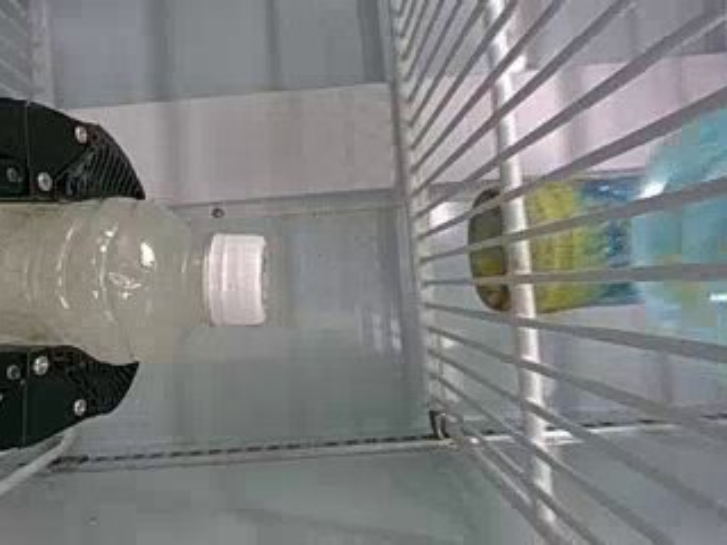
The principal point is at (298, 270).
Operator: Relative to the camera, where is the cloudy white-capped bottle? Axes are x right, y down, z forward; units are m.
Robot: (-0.064, 0.001, 0.139)
